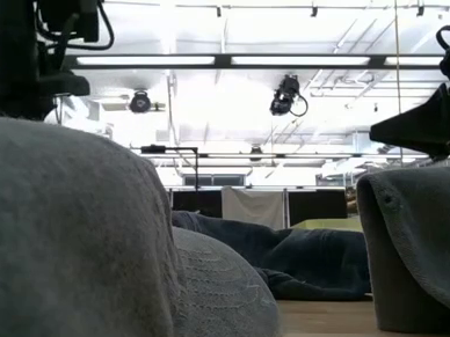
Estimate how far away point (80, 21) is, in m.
0.457
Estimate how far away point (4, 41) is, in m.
0.429
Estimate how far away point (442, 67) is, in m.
0.444
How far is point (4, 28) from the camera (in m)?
0.431
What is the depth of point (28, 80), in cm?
44.9
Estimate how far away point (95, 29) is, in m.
0.473
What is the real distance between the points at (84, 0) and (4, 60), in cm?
11.7
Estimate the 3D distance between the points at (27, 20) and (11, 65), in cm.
5.7
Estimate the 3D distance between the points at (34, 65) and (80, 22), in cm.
7.7
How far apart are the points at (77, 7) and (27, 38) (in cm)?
6.9
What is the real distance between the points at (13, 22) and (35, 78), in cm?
7.6
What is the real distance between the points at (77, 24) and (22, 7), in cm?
6.2
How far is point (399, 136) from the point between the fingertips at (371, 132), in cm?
3.5
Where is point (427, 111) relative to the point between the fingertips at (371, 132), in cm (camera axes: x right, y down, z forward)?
3.9, -1.4, -4.1
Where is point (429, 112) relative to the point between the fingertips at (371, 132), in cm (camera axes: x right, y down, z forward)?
4.1, -1.3, -4.2
